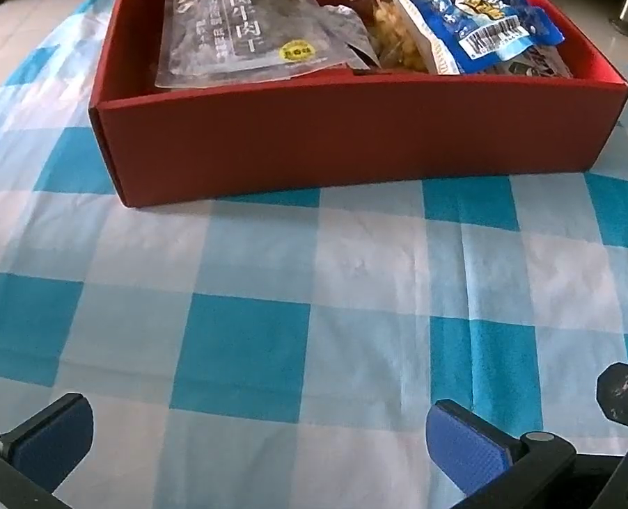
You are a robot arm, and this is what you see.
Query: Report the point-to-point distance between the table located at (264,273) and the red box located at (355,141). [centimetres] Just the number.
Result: 7.9
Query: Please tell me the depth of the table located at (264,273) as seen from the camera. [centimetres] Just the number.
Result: 24.5
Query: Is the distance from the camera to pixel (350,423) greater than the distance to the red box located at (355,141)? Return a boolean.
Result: False
